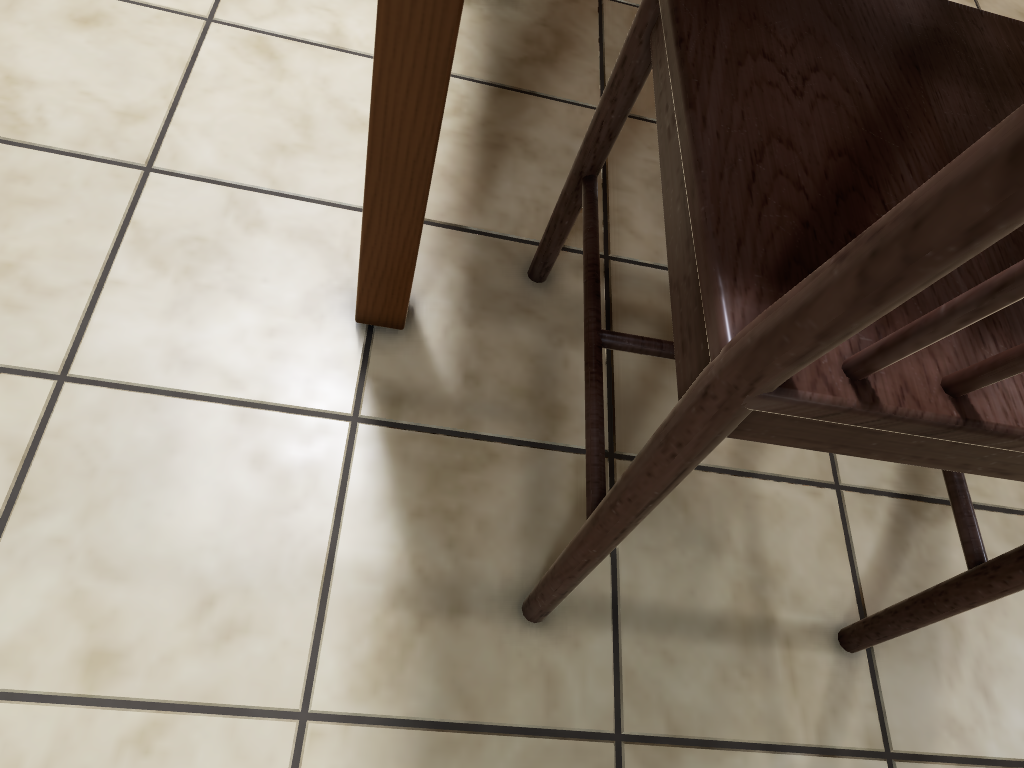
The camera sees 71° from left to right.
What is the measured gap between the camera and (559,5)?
126.4 cm

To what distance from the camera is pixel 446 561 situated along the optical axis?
0.750m

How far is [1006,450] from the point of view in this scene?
43.9 cm

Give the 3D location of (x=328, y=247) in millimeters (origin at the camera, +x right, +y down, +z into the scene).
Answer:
(-233, -173, 905)

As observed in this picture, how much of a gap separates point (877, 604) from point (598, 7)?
1.080 m

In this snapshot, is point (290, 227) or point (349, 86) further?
point (349, 86)

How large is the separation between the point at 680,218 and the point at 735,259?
0.088m

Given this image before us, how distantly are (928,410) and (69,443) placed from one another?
752 mm

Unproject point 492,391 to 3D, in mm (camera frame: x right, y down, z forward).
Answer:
(-24, 9, 860)

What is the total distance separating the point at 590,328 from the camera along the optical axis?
678 mm

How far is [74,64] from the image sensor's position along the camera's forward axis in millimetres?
952

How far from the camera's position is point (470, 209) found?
99.0 cm

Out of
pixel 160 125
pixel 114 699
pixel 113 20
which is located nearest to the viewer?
pixel 114 699

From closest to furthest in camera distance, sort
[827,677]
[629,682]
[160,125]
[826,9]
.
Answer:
[826,9], [629,682], [827,677], [160,125]

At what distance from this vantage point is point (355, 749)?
25.59 inches

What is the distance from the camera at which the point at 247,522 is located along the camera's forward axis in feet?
2.372

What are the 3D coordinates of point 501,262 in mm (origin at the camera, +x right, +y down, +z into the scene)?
(-14, -163, 958)

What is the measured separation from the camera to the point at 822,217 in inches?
17.62

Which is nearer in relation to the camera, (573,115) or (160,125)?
(160,125)

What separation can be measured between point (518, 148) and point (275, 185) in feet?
1.179

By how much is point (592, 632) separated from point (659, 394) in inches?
12.41

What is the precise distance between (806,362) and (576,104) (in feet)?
3.030

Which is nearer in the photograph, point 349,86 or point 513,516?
point 513,516
